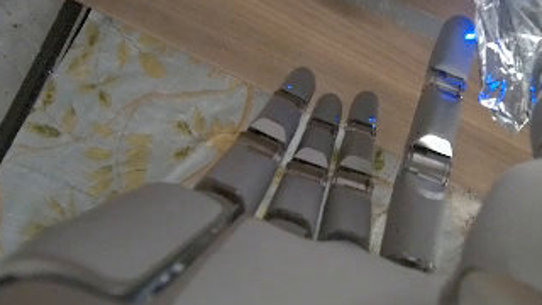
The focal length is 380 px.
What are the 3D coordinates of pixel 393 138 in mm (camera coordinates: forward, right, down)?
(384, 131, -14)

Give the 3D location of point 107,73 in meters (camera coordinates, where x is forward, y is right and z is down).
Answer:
(0.537, -0.189, -0.090)

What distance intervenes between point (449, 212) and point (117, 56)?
17.53 inches

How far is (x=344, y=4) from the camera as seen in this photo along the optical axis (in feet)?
0.731

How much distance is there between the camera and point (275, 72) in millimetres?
395

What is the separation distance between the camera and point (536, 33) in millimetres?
110

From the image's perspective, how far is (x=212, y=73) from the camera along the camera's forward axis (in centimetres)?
50.8

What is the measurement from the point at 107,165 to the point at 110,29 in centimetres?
16.0

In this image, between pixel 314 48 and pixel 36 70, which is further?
pixel 36 70

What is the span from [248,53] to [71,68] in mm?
267

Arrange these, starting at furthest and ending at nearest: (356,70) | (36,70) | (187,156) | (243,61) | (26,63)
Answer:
(26,63)
(36,70)
(187,156)
(243,61)
(356,70)

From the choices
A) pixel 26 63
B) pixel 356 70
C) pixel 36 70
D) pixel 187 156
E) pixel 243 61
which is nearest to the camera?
pixel 356 70

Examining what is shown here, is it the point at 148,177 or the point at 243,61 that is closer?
the point at 243,61

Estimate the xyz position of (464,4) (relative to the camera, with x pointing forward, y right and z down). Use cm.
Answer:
(16.5, 9.3, -6.7)

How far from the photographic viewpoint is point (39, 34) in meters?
0.620

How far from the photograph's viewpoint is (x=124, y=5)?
0.456m

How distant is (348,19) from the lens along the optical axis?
23.5cm

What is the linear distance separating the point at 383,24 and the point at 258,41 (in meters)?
0.152

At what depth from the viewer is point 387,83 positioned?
284 millimetres

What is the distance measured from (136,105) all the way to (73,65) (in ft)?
0.305

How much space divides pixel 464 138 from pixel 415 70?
9.2 centimetres

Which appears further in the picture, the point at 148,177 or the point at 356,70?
the point at 148,177

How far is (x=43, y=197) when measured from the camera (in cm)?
52.4
